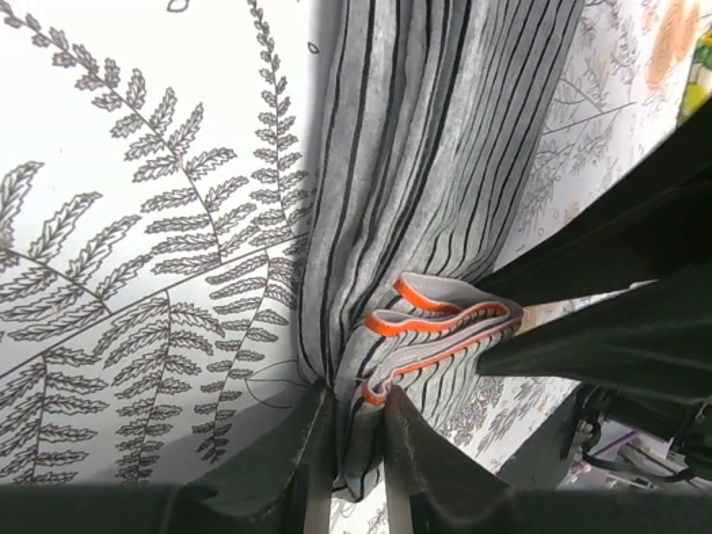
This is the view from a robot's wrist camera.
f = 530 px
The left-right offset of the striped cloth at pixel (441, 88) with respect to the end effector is 20 mm right.
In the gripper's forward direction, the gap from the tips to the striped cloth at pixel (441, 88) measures 42 mm.
